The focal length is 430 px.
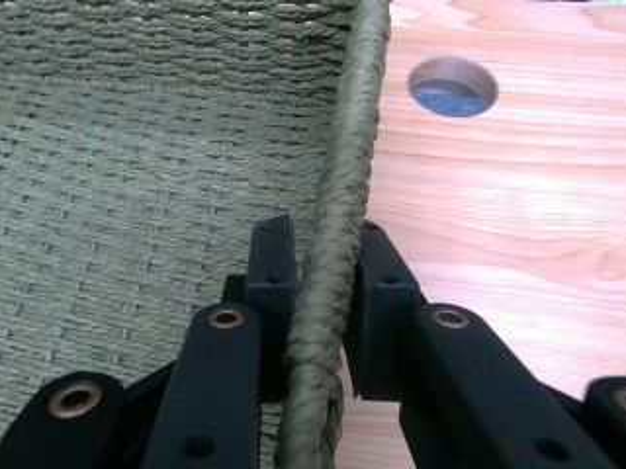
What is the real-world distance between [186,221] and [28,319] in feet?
0.264

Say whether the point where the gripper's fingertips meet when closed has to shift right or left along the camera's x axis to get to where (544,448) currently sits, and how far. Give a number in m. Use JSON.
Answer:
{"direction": "right", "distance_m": 0.029}

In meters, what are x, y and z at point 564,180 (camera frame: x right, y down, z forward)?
(0.119, -0.026, 0.215)

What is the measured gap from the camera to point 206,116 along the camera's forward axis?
0.228 meters

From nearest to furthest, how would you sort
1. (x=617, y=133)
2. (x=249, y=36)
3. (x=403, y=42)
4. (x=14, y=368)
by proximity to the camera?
(x=14, y=368), (x=249, y=36), (x=617, y=133), (x=403, y=42)

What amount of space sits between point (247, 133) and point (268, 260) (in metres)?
0.150

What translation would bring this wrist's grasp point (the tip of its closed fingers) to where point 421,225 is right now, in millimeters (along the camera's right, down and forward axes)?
(52, -10, 88)

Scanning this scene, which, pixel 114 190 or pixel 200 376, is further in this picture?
pixel 114 190

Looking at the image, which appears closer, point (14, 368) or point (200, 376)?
point (200, 376)

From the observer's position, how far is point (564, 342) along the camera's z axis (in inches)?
6.98

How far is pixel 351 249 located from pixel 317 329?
0.017 m

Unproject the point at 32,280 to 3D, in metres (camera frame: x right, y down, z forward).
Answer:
(-0.127, 0.021, 0.180)

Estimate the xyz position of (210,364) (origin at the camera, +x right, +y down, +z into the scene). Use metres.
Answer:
(-0.015, 0.019, 0.062)

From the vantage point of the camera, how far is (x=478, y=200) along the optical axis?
0.683 feet

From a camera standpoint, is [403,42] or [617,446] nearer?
[617,446]

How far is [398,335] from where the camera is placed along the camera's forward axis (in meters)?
0.080

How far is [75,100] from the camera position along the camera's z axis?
22.8cm

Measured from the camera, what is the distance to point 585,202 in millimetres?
209

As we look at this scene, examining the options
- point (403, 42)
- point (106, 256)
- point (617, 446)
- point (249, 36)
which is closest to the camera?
point (617, 446)

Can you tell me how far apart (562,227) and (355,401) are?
0.403 feet

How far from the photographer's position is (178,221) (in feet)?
0.651

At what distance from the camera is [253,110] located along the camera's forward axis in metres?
0.231

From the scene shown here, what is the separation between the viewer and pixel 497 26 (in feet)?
0.890

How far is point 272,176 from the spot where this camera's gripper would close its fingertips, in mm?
106

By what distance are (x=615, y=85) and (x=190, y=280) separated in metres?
0.248

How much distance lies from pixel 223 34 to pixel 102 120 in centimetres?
8.1

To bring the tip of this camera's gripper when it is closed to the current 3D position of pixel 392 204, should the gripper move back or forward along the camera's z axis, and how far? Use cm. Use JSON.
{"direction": "forward", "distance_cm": 9.4}
